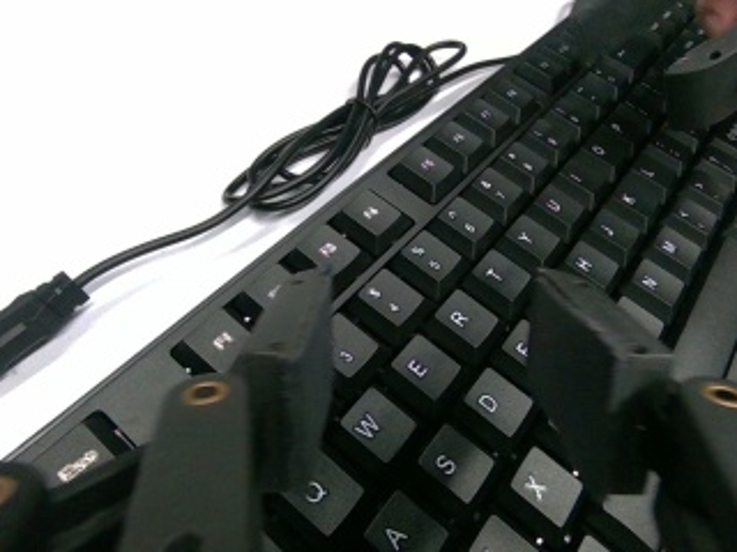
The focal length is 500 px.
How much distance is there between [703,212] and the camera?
0.170m

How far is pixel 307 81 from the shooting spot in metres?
0.219

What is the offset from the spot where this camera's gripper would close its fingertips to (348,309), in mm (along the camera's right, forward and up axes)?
(-19, 22, -1)

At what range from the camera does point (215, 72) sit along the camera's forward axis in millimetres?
216

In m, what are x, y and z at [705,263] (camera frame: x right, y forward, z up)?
(0.114, 0.163, 0.004)

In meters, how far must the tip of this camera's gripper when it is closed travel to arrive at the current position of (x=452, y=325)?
0.022

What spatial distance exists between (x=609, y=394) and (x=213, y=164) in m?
0.158

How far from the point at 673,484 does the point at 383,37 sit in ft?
0.774

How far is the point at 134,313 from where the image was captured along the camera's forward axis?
147 millimetres

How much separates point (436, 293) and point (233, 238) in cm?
7.0

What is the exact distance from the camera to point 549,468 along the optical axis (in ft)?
0.376

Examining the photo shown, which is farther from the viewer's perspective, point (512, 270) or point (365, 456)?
point (512, 270)

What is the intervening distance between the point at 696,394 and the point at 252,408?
59 millimetres

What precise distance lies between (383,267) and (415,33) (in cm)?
16.3

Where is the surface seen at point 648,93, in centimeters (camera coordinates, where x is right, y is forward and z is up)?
(11.9, 20.6, 7.8)

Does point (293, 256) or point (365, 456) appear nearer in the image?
point (365, 456)

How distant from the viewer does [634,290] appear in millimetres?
147

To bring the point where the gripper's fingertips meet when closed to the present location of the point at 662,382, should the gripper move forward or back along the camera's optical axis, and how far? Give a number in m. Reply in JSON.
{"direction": "back", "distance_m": 0.046}

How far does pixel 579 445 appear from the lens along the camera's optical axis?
78mm

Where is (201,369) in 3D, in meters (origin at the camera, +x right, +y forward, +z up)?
(-0.040, 0.120, -0.022)

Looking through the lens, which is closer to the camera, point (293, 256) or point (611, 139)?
point (293, 256)

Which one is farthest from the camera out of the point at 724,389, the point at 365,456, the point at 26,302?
the point at 26,302

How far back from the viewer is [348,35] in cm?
24.4

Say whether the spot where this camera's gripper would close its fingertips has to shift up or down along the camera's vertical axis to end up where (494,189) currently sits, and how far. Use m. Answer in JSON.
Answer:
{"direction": "up", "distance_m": 0.036}

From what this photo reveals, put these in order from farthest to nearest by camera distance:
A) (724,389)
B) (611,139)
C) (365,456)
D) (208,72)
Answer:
1. (208,72)
2. (611,139)
3. (365,456)
4. (724,389)

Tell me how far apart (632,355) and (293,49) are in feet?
0.703

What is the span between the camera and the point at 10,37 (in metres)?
0.213
